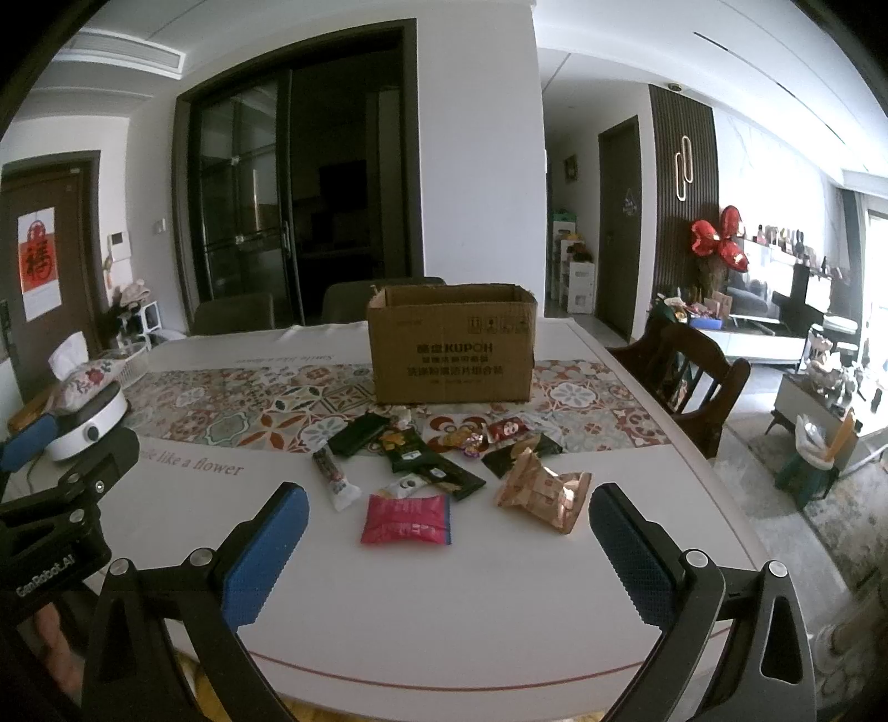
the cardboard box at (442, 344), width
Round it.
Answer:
22 cm wide.
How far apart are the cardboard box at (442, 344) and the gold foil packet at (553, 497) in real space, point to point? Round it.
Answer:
Approximately 25 cm.
